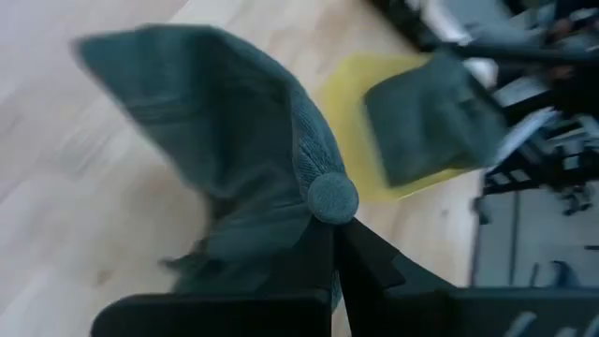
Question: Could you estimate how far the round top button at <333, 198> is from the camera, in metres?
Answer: about 0.097 m

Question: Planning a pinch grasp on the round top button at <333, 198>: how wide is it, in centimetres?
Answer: about 1.6 cm

